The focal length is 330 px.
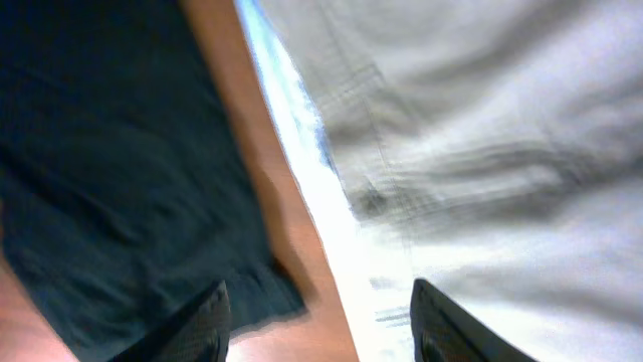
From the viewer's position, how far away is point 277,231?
0.288m

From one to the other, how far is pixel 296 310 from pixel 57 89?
282mm

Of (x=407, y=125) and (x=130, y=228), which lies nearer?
(x=407, y=125)

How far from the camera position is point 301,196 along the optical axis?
0.276 m

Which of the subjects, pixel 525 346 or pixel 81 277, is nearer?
pixel 525 346

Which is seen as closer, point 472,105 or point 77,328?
point 472,105

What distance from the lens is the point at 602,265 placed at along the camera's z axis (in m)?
0.246

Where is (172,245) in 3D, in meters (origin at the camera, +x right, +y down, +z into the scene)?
(-0.140, 0.059, 0.300)

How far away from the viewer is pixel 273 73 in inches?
10.05

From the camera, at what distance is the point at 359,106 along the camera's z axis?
25.0 centimetres

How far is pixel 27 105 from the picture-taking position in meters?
0.282

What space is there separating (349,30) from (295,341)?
0.917 ft

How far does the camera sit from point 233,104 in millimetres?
266

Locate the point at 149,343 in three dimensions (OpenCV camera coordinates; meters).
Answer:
(-0.033, 0.030, 0.061)

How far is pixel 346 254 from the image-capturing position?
0.925ft

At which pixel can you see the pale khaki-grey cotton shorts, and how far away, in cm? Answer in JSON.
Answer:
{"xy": [482, 151], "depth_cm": 24.2}

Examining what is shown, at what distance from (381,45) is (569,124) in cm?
14.3

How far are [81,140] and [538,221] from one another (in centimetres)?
38.3
